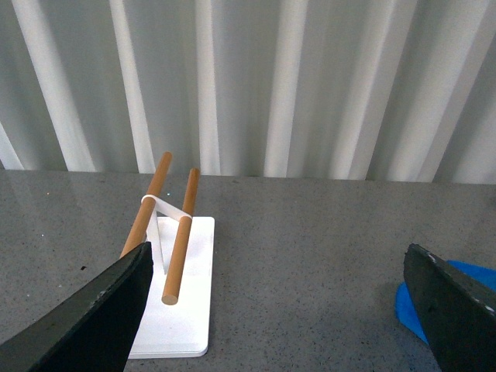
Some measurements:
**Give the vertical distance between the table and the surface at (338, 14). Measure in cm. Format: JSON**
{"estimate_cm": 32.8}

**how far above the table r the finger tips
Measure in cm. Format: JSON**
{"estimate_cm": 27.0}

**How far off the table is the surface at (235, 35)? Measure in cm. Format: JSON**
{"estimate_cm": 28.6}

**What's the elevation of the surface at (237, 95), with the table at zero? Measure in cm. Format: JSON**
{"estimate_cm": 17.9}

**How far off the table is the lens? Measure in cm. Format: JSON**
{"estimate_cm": 34.1}

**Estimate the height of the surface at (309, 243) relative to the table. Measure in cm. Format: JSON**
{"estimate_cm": 0.0}

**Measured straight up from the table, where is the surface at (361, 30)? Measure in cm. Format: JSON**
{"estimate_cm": 30.5}

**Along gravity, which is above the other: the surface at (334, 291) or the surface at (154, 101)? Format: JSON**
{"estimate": "surface at (154, 101)"}

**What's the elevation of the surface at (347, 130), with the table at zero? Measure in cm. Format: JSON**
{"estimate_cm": 11.4}

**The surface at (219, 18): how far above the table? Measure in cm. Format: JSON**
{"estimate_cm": 31.3}

